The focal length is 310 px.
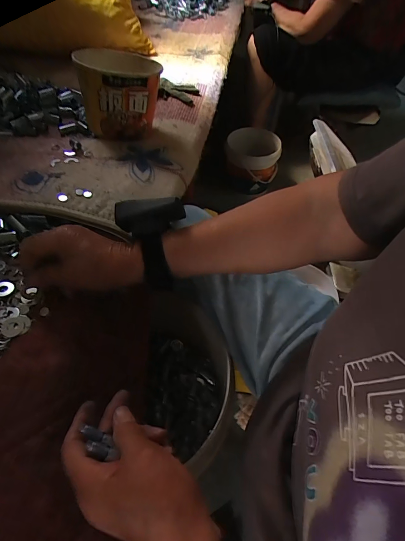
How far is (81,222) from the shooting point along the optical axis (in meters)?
0.403

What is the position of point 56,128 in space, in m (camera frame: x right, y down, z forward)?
(-0.281, -0.271, 0.597)

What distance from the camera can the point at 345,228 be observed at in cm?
28.4

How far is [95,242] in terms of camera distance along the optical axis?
0.318m

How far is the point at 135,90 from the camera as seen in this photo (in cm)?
49.2

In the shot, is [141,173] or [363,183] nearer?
[363,183]

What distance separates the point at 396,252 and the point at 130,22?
931 mm

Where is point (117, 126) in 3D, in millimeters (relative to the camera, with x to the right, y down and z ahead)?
(-143, -243, 526)

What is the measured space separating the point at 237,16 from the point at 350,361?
4.386 feet

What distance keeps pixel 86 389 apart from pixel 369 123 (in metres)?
1.412

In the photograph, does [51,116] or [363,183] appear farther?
[51,116]

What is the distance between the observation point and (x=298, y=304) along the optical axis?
16.36 inches

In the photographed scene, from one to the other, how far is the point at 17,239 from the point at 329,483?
1.348ft

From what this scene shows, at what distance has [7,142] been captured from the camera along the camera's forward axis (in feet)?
1.721

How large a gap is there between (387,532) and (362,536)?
1.5 centimetres

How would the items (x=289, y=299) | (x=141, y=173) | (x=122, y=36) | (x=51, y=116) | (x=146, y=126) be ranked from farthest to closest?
(x=122, y=36)
(x=51, y=116)
(x=146, y=126)
(x=141, y=173)
(x=289, y=299)

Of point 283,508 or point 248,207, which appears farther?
point 248,207

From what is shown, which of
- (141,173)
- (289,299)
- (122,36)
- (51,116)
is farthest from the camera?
(122,36)

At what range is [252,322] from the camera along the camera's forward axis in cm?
41.3

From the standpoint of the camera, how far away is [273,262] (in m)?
0.319

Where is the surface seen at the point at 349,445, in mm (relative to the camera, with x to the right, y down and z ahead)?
(84, 100, 179)

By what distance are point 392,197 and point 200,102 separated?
1.933ft

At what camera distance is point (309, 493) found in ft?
0.631
